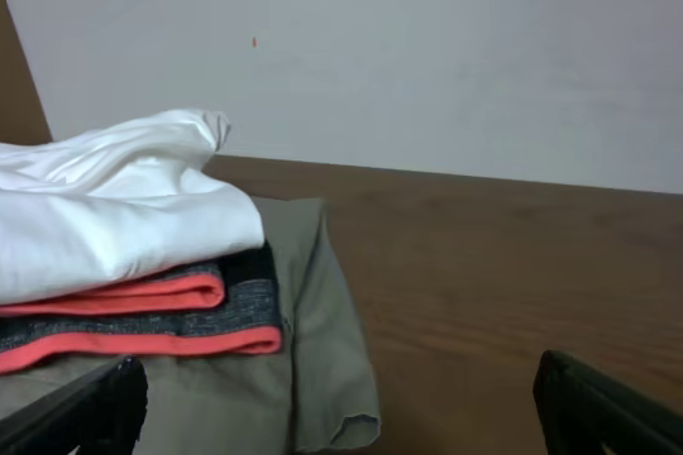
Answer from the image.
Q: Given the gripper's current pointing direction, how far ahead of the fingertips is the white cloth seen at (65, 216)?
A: 0.122 meters
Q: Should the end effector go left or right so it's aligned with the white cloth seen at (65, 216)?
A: Left
